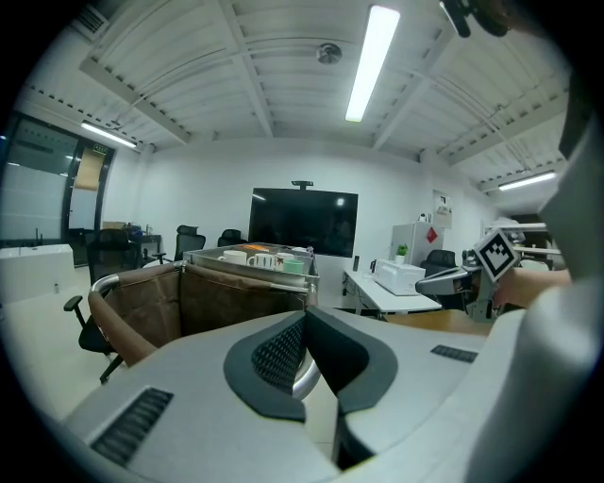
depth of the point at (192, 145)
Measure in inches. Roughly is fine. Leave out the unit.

77

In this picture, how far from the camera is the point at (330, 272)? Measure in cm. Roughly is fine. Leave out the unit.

197

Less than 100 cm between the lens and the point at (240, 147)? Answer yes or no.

No.

